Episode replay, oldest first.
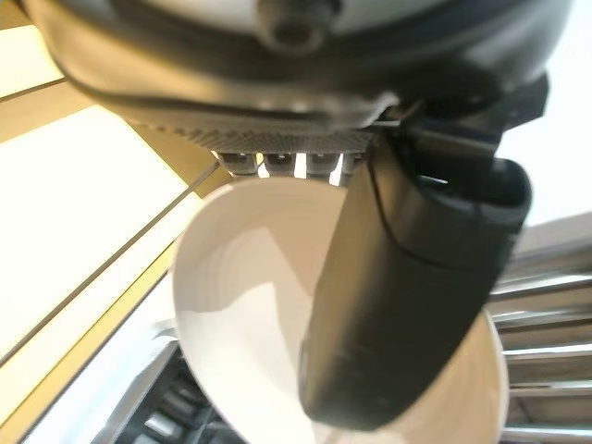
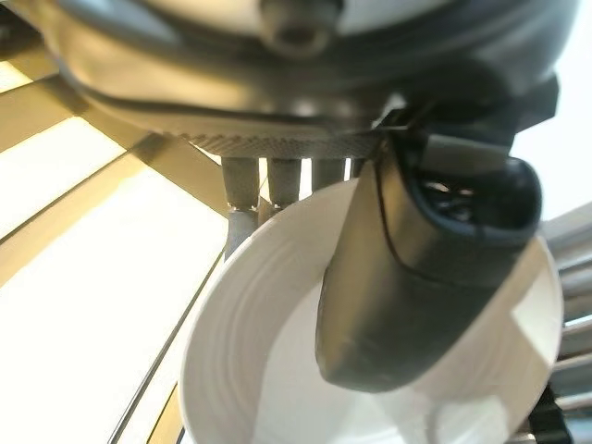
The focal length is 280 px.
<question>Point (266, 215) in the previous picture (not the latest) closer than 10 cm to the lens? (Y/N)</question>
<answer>N.</answer>
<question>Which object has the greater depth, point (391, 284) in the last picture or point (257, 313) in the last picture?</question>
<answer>Point (257, 313) in the last picture.</answer>
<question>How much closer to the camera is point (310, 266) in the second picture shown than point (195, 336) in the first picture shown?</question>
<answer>5.8 cm.</answer>
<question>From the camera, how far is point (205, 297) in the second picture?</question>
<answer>9.5 cm.</answer>
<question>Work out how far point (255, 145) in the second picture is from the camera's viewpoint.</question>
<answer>7.4 cm.</answer>
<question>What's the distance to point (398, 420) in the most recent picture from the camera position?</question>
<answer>16.9 cm.</answer>
